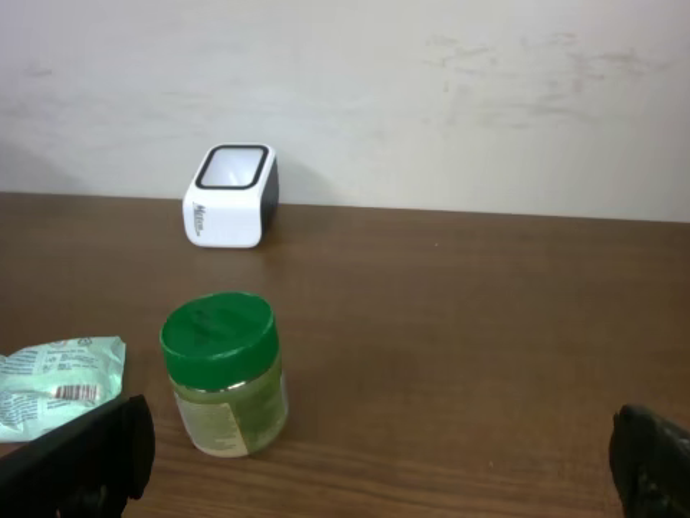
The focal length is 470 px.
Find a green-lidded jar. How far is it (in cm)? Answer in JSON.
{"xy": [219, 335], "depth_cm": 26.2}
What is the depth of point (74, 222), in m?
0.618
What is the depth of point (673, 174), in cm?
56.7
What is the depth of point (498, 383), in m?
0.346
